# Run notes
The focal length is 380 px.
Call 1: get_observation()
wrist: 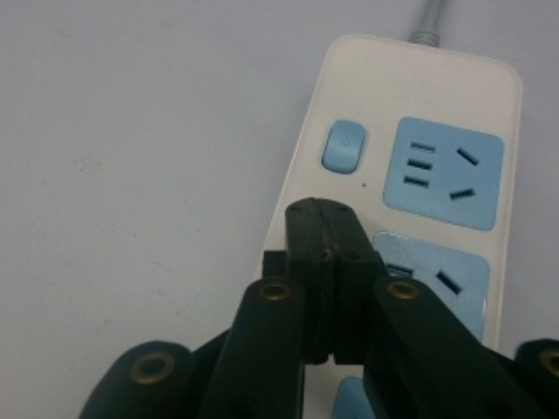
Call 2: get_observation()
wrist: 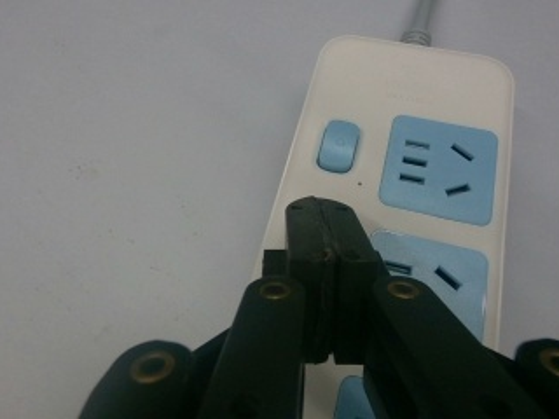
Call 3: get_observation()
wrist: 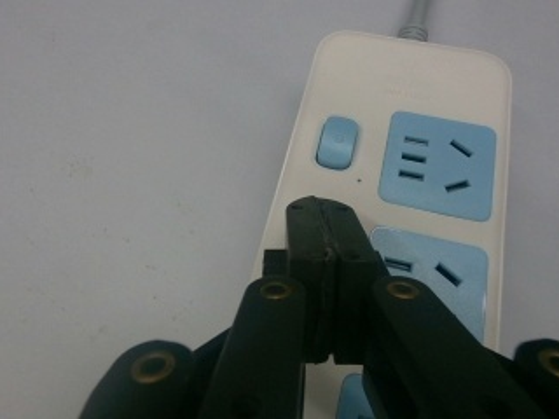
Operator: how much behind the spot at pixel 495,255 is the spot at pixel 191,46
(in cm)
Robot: 7.4 cm behind.
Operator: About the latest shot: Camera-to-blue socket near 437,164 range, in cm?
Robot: The depth is 11.9 cm.
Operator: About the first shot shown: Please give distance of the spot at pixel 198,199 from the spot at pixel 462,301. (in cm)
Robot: I get 10.1 cm.
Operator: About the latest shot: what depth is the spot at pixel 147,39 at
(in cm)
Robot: About 18.5 cm.
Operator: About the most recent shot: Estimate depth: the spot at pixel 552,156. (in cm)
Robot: Roughly 14.9 cm from the viewpoint.
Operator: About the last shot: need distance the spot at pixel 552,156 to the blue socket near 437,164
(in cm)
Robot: Close to 6.7 cm.
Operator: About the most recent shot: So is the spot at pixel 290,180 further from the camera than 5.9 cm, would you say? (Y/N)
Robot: Y.
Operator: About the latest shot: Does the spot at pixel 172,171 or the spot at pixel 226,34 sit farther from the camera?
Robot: The spot at pixel 226,34, by depth.
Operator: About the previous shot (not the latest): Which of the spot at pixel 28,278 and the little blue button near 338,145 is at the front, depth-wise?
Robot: I'd say the little blue button near 338,145.
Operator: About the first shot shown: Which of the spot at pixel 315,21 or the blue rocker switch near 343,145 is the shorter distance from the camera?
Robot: It looks like the blue rocker switch near 343,145 is nearer.
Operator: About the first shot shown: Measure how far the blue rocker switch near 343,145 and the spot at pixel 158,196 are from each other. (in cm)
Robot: About 7.9 cm apart.
